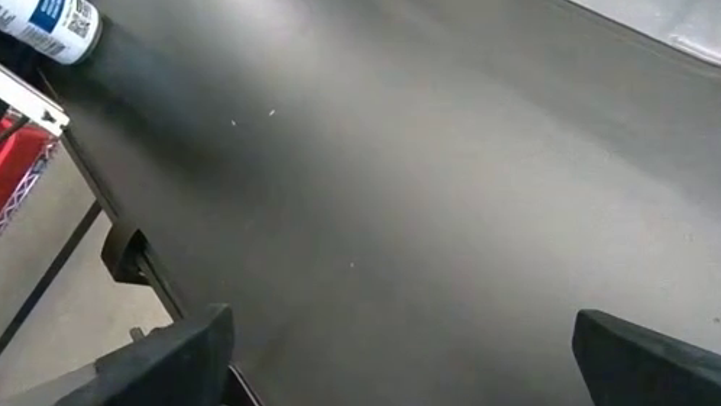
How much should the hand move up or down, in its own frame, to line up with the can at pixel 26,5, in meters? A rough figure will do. 0.10 meters up.
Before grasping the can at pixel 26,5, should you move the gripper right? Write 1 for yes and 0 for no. 0
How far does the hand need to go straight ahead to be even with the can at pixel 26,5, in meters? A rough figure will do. Roughly 0.30 meters.
